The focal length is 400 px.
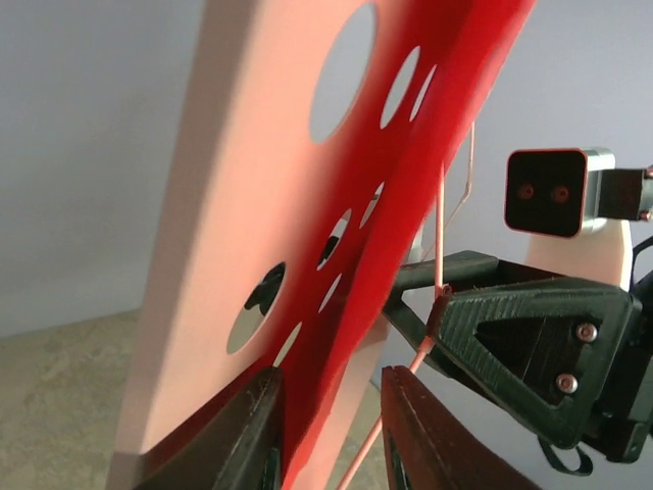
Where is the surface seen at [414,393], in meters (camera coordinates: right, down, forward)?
(0.016, 0.028, 0.075)

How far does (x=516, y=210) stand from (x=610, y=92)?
0.538 m

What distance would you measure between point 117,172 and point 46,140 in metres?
0.101

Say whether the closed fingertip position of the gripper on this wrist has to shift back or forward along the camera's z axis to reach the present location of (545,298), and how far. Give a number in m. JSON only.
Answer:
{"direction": "forward", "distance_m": 0.049}

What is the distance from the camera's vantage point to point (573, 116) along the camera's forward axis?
24.48 inches

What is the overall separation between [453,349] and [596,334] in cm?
6.1

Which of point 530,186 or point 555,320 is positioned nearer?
point 555,320

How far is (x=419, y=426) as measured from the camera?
0.207 ft

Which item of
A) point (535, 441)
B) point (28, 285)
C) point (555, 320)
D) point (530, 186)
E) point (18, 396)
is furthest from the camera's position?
point (535, 441)

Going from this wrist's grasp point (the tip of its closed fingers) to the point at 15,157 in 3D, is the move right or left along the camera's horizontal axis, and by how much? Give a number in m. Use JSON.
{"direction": "left", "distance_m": 0.385}

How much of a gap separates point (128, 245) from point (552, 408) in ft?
2.220

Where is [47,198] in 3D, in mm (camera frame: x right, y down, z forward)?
(-382, -65, 538)

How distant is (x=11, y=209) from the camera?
51.5 cm

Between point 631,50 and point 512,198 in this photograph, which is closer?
point 512,198

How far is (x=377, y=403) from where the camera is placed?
0.817 metres

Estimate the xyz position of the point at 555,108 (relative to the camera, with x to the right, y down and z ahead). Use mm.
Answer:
(368, -222, 637)

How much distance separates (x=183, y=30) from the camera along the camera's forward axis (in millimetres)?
529

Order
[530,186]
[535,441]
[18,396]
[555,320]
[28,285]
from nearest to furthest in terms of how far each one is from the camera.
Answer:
[555,320] < [530,186] < [18,396] < [28,285] < [535,441]

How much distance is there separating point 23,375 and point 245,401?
0.685 metres

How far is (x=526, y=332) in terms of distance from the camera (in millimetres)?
169

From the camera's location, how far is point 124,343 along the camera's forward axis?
2.283ft

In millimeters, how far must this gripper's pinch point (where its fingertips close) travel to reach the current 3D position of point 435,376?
802

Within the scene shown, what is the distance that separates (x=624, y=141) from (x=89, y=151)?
768 mm

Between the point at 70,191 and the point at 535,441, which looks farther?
the point at 535,441

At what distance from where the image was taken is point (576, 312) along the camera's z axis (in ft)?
0.484

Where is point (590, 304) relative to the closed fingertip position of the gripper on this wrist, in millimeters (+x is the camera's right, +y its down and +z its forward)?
(97, -12, 52)

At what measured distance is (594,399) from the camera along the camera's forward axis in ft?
0.502
